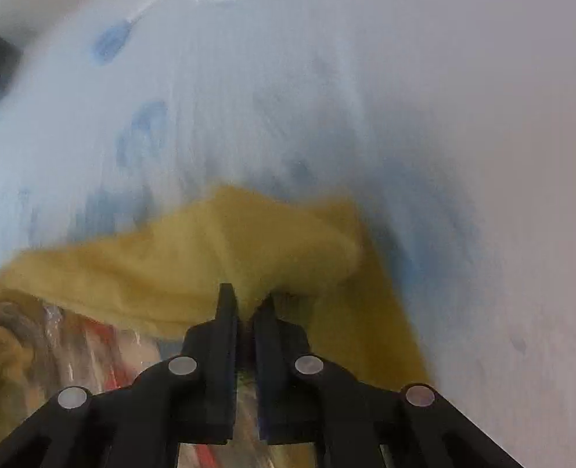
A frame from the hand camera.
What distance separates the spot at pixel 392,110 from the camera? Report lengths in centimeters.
The spot at pixel 392,110 sits about 21.8 centimeters away.
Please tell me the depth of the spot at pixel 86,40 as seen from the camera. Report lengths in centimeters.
It's 38.6 centimeters away.
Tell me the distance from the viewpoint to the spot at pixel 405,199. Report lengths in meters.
I'd say 0.202 meters.
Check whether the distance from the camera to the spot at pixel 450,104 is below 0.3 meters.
yes
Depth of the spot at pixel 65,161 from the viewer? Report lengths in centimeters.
The spot at pixel 65,161 sits about 32.0 centimeters away.
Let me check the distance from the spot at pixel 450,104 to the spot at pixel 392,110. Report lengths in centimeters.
Roughly 4.1 centimeters in a straight line.
